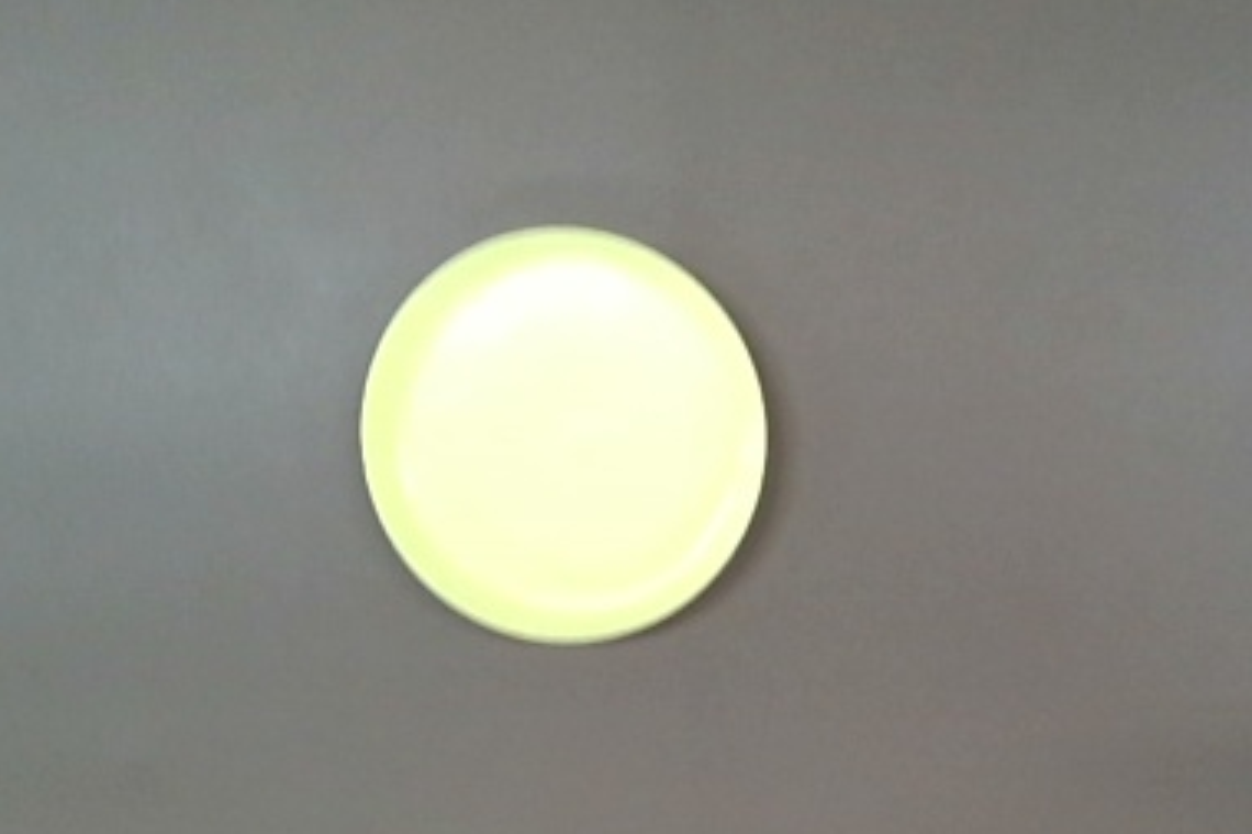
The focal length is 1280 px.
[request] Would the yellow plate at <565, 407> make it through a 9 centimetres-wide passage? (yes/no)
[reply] No.
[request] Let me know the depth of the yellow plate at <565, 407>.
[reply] 59.4 centimetres.
